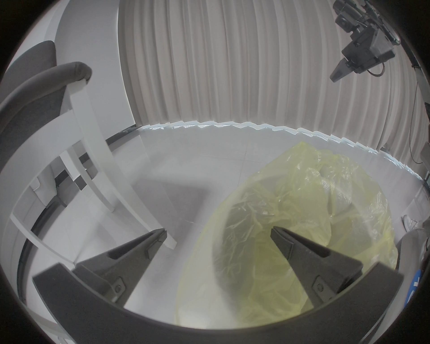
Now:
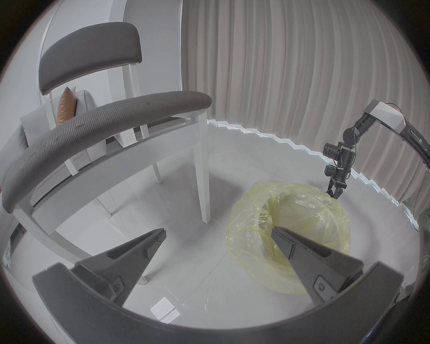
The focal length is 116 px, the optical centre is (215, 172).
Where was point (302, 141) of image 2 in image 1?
[263, 119]
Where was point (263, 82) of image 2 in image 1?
[208, 70]
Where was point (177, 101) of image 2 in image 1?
moved
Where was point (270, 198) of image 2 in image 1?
[237, 200]
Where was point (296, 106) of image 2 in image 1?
[248, 85]
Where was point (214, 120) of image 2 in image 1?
[169, 123]
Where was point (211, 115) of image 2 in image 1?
[164, 118]
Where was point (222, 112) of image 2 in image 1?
[175, 111]
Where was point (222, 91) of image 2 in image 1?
[168, 90]
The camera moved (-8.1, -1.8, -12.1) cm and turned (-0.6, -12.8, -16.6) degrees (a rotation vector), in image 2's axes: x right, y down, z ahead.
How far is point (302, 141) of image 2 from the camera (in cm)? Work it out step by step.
Match in image 1: (263, 119)
Lens distortion: too large to triangulate
Estimated depth ≈ 103.7 cm
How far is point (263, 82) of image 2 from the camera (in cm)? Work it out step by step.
Match in image 1: (208, 70)
Lens distortion: too large to triangulate
Estimated depth ≈ 100.8 cm
